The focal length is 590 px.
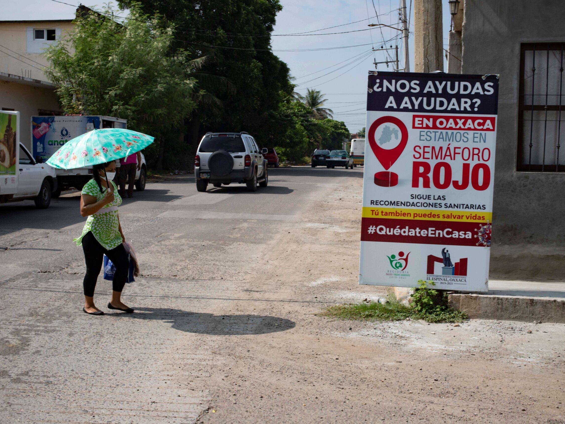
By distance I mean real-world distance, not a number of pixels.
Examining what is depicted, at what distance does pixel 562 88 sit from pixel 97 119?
51.1ft

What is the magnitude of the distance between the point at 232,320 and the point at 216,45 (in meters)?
33.3

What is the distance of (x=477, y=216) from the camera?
20.1 ft

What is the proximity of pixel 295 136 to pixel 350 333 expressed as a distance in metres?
52.3

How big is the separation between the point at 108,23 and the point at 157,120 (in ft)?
15.9

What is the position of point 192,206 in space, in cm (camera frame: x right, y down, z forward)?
(-238, -16, 1565)

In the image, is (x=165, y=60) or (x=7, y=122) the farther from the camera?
(x=165, y=60)

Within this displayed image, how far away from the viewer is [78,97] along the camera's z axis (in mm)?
26139

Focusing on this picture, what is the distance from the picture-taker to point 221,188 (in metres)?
21.4

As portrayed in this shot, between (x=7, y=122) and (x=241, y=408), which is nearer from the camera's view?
(x=241, y=408)

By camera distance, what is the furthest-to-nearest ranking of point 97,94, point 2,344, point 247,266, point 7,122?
1. point 97,94
2. point 7,122
3. point 247,266
4. point 2,344

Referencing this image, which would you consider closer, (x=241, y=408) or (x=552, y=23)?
(x=241, y=408)

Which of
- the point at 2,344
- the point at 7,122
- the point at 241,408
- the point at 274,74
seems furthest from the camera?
the point at 274,74

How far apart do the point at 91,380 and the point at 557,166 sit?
19.3ft

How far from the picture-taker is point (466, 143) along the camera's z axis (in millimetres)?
6078

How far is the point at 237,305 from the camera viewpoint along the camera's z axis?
6.67 metres

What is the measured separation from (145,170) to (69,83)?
8.81 meters

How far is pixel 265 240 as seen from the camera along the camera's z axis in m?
11.0

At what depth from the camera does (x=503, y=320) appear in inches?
238

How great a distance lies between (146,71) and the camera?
26779mm

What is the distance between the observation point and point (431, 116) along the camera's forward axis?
20.0 ft

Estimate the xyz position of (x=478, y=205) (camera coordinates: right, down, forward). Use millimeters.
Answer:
(2033, -69, 6092)

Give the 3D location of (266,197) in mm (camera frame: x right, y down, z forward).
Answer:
(-474, -433, 18151)
